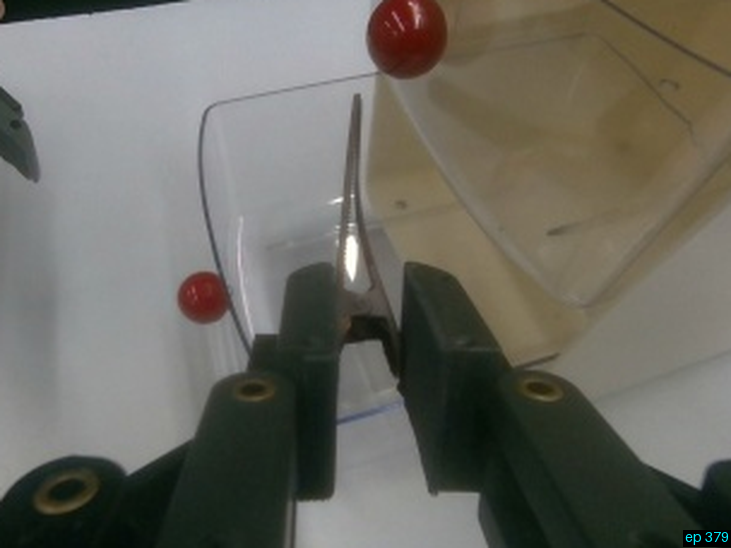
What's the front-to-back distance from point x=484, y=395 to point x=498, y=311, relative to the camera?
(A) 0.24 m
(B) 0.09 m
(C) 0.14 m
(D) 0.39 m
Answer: (C)
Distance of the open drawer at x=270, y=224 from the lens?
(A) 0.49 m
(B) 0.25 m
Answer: (B)
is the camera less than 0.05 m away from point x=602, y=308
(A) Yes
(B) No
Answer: (B)
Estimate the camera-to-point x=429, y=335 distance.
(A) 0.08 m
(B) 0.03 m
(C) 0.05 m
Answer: (A)
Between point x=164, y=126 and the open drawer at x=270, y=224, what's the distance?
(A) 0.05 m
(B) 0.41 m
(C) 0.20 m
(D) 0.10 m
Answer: (D)
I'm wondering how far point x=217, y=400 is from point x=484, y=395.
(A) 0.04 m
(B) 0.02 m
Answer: (A)
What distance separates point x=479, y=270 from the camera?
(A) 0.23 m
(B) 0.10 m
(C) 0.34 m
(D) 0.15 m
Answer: (A)
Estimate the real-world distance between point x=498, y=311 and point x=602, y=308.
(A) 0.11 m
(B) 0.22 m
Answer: (A)
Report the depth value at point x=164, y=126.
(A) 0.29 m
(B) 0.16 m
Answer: (A)
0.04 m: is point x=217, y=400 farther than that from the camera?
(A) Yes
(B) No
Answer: (A)
